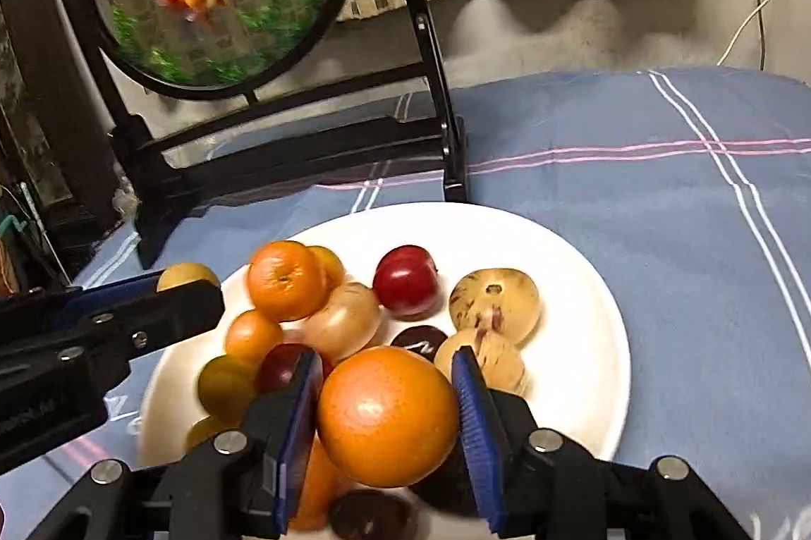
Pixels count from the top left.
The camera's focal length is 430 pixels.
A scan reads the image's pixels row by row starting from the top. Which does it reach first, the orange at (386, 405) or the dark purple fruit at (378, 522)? the orange
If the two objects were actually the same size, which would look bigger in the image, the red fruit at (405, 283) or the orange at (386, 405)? the orange
